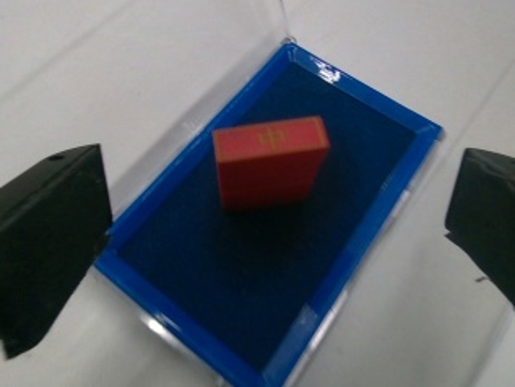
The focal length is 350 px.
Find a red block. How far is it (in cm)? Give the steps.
Position in the image: (270, 160)
Edges: (217, 171), (325, 156)
Size in pixels = sqrt((325 - 217)^2 + (171 - 156)^2) = 109 px
Real size ≈ 3.3 cm
Distance = focal length * real size / size in pixels = 350 * 3.3 / 109 = 10.6 cm
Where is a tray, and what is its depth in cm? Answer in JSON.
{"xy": [364, 236], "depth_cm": 13.3}
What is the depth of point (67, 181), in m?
0.072
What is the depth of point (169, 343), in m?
0.130
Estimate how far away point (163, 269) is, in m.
0.127
